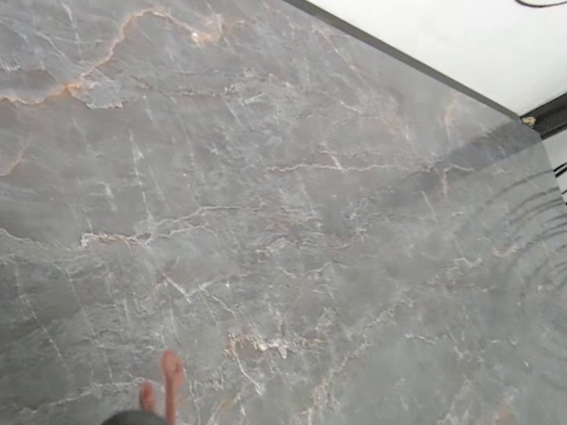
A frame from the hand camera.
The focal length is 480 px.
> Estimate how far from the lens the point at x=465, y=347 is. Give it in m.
0.371 m.
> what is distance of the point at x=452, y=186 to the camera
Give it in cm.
45.2 cm.
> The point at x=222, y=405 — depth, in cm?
19.9 cm.
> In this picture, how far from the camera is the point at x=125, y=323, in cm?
17.9 cm.
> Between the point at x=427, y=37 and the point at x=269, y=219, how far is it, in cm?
33.0 cm.
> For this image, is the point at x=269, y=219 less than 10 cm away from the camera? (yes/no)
No.
